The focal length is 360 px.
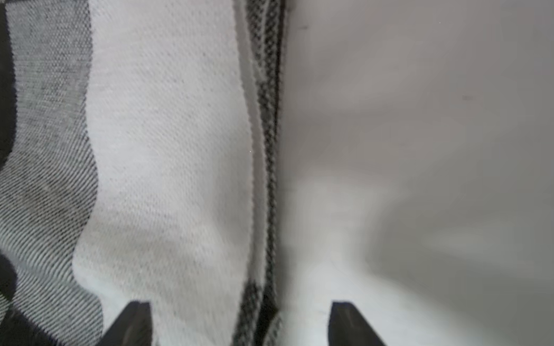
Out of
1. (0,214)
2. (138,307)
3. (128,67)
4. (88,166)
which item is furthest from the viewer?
(0,214)

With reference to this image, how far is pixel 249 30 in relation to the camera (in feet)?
0.327

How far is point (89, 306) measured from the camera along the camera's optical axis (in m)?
0.150

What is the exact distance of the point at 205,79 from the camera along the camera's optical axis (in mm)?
105

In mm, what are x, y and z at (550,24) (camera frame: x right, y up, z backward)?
(60, 31, -84)

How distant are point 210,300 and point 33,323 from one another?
11.9 centimetres

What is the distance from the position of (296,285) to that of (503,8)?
93mm

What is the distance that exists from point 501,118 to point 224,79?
2.78 inches

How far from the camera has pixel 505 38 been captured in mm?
88

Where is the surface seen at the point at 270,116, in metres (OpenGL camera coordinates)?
(-0.003, 0.017, -0.108)

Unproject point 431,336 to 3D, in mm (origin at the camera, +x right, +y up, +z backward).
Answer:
(40, -40, -109)

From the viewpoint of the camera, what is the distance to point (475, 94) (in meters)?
0.093

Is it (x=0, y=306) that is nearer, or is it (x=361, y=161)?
(x=361, y=161)

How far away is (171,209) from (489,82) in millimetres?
97

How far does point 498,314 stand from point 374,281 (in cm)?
2.9

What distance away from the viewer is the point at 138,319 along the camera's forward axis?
0.296 ft

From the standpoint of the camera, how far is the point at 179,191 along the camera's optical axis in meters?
0.118

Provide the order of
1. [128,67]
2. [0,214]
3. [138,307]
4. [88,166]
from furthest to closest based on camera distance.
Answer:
[0,214]
[88,166]
[128,67]
[138,307]

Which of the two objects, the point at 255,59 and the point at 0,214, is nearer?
the point at 255,59

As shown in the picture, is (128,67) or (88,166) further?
(88,166)

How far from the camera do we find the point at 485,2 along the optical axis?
88mm

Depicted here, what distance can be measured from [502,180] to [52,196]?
0.558ft

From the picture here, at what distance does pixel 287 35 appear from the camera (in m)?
0.111
